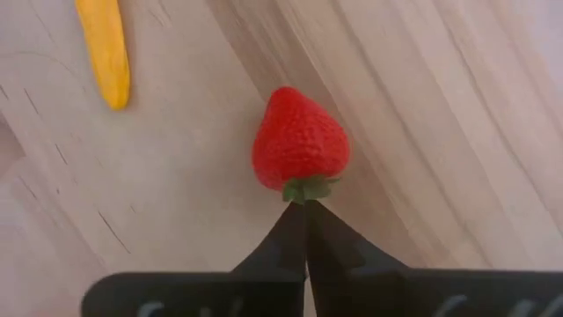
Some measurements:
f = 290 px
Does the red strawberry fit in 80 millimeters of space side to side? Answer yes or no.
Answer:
Yes.
